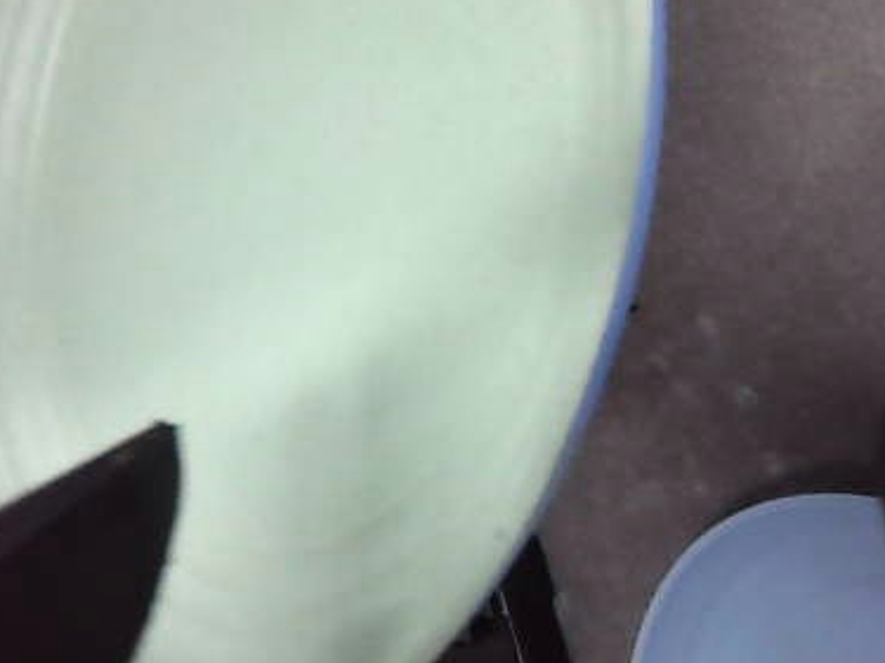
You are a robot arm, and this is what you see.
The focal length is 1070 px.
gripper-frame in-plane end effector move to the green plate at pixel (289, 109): Left by 0.044m, up by 0.024m.
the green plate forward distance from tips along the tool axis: 0.079m.
